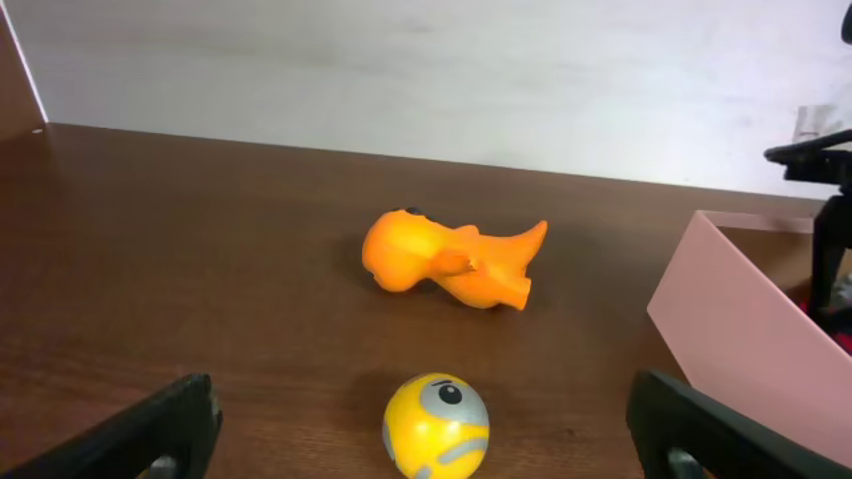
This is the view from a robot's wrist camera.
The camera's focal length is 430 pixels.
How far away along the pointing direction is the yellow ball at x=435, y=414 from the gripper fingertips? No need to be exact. 9 cm
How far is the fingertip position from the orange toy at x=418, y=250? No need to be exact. 24 cm
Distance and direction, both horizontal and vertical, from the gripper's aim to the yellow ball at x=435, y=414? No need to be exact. Right: 0 cm / down: 10 cm
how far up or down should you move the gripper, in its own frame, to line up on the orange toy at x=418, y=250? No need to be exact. Down: 8 cm
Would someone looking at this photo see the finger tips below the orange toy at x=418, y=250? Yes
